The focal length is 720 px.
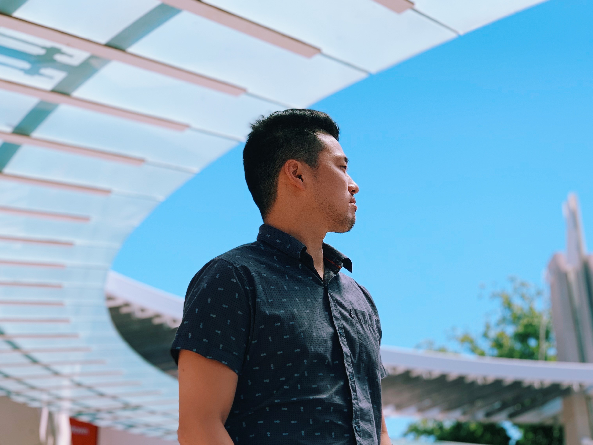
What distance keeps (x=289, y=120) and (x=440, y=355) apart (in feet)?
58.4

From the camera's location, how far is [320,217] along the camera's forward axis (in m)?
1.86

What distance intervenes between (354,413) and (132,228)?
8.19 meters

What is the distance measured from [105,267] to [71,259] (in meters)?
0.61

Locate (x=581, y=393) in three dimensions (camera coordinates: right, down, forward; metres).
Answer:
(8.17, 4.91, 21.22)

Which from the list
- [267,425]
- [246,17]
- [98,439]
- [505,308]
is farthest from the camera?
[505,308]

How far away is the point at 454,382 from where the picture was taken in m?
20.6

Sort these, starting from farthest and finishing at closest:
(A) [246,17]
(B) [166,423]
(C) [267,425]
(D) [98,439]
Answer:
(D) [98,439]
(B) [166,423]
(A) [246,17]
(C) [267,425]

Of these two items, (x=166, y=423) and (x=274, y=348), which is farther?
(x=166, y=423)

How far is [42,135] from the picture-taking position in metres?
7.21

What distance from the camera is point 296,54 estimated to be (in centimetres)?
603

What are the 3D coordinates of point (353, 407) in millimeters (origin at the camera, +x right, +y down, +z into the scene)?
(126, 414, 1633)

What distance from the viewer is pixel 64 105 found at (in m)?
6.72

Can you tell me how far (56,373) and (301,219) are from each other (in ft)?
49.7

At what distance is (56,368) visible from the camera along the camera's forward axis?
15.2 meters

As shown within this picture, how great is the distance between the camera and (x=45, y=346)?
532 inches

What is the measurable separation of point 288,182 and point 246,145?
0.59 ft

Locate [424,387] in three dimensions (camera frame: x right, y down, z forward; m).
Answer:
(3.76, 4.86, 21.53)

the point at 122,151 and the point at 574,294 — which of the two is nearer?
the point at 122,151

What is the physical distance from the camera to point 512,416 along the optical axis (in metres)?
25.3

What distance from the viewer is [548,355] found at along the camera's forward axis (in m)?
36.3

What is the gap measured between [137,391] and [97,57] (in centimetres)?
1320

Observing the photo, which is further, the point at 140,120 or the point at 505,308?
the point at 505,308
